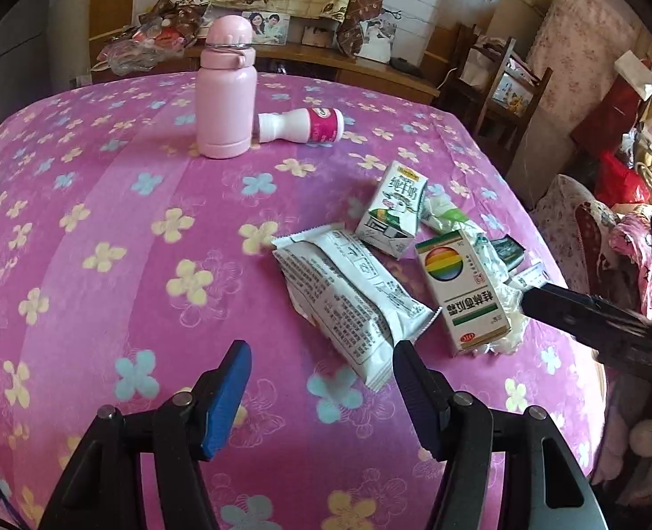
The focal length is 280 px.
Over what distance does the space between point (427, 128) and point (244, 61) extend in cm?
44.6

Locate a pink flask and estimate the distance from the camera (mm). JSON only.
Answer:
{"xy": [227, 89], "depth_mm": 220}

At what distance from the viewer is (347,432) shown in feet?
0.50

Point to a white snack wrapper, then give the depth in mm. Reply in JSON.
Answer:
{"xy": [347, 294], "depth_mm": 182}

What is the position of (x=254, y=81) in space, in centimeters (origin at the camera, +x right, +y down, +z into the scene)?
(-7.5, -19.9, 24.0)

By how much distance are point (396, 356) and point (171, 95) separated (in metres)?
0.57

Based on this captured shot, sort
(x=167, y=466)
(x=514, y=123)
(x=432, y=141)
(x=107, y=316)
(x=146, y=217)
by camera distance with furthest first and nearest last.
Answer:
(x=514, y=123) → (x=432, y=141) → (x=146, y=217) → (x=107, y=316) → (x=167, y=466)

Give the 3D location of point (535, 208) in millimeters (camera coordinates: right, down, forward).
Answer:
(864, -243, 870)

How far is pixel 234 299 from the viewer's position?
0.624 feet

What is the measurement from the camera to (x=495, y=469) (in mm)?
144

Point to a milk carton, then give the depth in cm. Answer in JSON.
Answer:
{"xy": [391, 209], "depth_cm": 23.2}

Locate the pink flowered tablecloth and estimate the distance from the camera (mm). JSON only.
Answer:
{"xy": [97, 201], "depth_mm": 211}

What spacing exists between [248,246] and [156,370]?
12.3 centimetres

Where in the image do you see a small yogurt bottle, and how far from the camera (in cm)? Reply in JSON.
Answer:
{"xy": [302, 125], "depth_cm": 30.9}

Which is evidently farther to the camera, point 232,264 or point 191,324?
point 232,264

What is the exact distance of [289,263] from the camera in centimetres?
20.3

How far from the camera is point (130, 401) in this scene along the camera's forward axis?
12.6 centimetres

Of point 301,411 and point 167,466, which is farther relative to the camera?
point 301,411

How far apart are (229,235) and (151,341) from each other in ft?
0.36

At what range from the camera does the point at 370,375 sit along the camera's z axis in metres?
0.16

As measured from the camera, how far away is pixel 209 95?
0.22 m

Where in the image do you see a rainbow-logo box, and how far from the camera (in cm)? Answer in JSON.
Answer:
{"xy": [463, 290], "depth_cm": 19.9}

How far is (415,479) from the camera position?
13.7 centimetres
